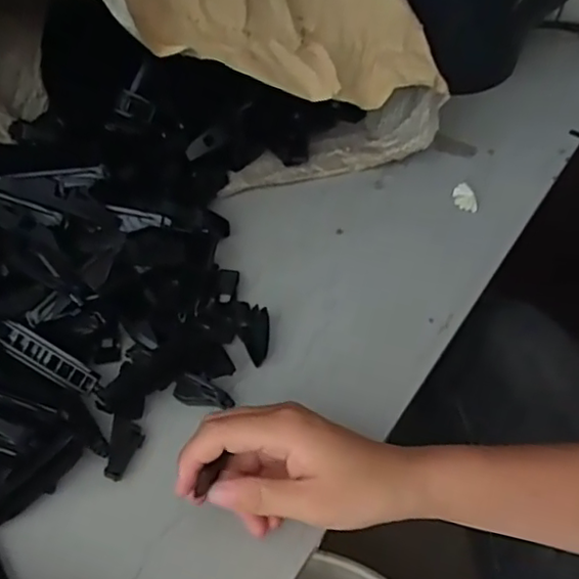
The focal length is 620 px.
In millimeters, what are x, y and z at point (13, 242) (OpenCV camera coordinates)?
(-175, -29, 387)

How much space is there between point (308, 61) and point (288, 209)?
0.356 ft

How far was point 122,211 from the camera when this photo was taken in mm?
436

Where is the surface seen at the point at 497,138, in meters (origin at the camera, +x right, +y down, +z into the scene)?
(0.181, -0.130, 0.590)

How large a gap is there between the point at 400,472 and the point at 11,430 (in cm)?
21.3

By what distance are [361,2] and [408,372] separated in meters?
0.309

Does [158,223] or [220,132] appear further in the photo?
[220,132]

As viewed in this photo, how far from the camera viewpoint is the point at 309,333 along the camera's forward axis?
44.1 cm

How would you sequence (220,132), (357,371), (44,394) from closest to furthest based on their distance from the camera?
(44,394)
(357,371)
(220,132)

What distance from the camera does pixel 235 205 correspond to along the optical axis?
0.517 m

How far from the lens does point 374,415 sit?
0.418m

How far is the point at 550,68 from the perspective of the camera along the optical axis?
2.202ft

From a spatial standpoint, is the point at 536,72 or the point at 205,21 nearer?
the point at 205,21

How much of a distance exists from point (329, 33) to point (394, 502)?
0.367 meters

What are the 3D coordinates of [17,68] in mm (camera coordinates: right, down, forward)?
(-202, -163, 468)

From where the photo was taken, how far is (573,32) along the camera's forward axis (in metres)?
0.691

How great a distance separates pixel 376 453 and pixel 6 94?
37.4cm

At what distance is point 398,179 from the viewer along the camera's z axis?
0.547 metres

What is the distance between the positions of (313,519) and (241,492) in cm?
4.0

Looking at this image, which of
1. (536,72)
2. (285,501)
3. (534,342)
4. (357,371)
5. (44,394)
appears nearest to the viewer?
(285,501)

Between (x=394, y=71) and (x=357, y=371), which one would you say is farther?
(x=394, y=71)

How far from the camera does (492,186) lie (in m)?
0.546

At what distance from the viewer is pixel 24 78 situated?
0.474 metres
